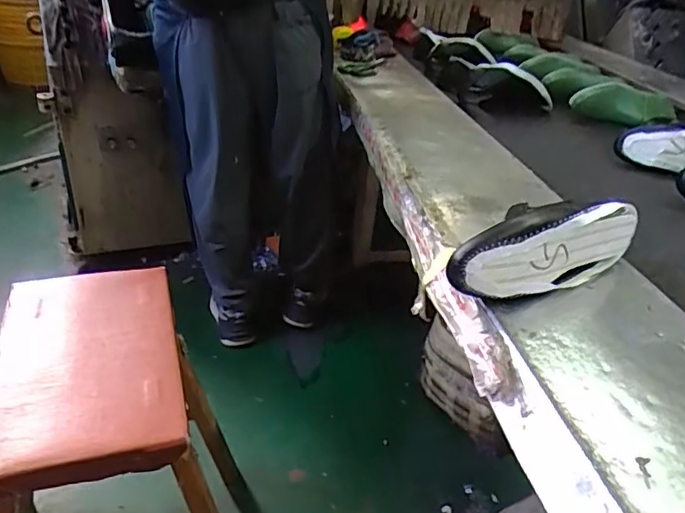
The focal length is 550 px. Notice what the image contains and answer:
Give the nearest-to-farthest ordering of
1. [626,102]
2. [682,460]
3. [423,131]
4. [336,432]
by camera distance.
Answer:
[682,460] → [423,131] → [336,432] → [626,102]

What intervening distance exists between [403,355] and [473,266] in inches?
38.30

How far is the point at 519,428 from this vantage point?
0.466m

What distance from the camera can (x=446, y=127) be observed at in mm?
1104

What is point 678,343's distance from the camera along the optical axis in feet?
1.819

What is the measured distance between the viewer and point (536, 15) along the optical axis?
229.9cm

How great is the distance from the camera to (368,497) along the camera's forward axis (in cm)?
115.7

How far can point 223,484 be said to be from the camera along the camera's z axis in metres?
1.126

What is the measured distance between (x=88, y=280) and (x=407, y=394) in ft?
2.787

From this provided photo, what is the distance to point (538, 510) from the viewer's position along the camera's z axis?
1.006 m

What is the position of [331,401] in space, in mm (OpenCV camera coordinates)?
(-28, 360, 1359)

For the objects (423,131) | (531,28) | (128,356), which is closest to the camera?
(128,356)

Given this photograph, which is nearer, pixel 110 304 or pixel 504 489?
pixel 110 304

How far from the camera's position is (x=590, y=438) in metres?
0.441

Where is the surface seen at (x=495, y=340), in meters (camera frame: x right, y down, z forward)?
(0.150, 0.083, 0.539)

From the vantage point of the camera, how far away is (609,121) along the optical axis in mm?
1445

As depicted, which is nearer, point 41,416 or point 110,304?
point 41,416

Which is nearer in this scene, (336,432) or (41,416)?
(41,416)

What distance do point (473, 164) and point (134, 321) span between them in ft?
2.007

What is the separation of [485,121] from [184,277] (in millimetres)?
1123

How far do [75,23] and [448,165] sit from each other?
1136 mm

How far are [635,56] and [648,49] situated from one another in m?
0.096

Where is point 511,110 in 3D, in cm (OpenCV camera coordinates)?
(45.0, -38.8, 145.7)
